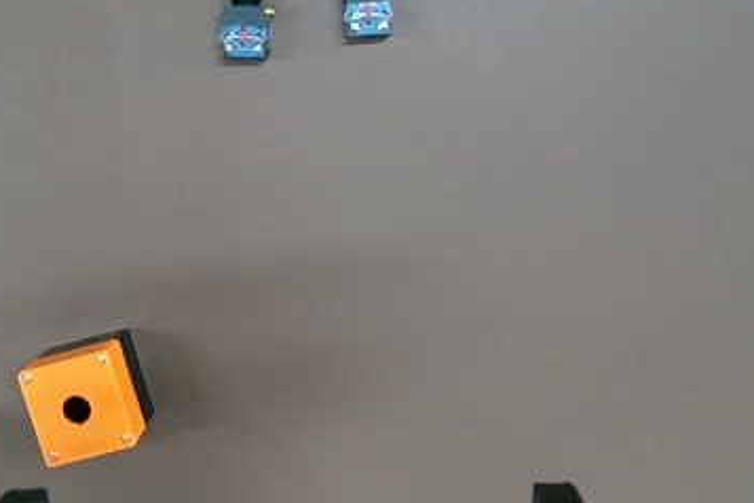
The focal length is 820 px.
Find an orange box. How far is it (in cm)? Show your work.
Pixel: (85, 394)
Edges: (30, 415), (143, 383)
Span in the image = sqrt((143 - 30)**2 + (415 - 383)**2) = 117 px
True span ~ 8.7 cm
Depth = focal length * true span / span in the image = 820 * 8.7 / 117 = 61.0 cm
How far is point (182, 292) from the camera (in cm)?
67.0
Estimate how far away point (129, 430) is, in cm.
61.9
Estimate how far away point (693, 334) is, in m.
0.672
